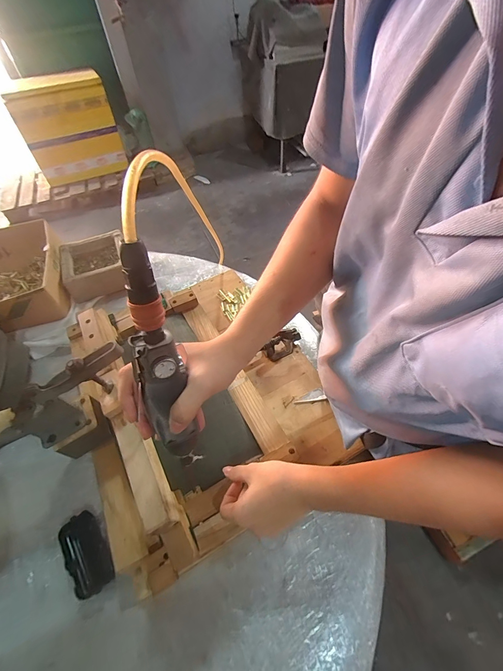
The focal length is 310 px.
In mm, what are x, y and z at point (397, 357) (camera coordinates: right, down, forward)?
(120, 18, 252)

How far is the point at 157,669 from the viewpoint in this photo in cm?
39.0

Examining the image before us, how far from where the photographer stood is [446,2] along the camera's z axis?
0.16 m

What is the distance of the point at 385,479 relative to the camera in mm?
329

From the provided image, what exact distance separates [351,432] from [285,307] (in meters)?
0.24

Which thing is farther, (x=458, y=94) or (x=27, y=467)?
(x=27, y=467)

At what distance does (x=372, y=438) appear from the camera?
426 mm

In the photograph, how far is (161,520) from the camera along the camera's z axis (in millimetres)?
386

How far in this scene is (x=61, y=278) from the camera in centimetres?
78.2

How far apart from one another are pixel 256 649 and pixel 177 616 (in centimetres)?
11.3

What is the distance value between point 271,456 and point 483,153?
422 millimetres

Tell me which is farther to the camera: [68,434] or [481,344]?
[68,434]

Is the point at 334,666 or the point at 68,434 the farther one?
the point at 68,434

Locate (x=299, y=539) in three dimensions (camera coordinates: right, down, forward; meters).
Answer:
(0.073, 0.309, 0.465)

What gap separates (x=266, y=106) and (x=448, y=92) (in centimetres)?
266.9

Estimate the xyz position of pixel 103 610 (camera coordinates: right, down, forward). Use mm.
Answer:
(-208, 387, 433)

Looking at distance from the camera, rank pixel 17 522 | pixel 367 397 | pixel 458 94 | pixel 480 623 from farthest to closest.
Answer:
pixel 480 623, pixel 17 522, pixel 367 397, pixel 458 94

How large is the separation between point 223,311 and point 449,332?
579 mm

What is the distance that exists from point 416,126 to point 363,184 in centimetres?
5.0

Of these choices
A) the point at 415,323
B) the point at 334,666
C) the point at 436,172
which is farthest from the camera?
the point at 334,666

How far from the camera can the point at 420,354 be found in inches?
8.86

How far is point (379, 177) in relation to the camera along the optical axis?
8.47 inches

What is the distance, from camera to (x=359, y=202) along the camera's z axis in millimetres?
242
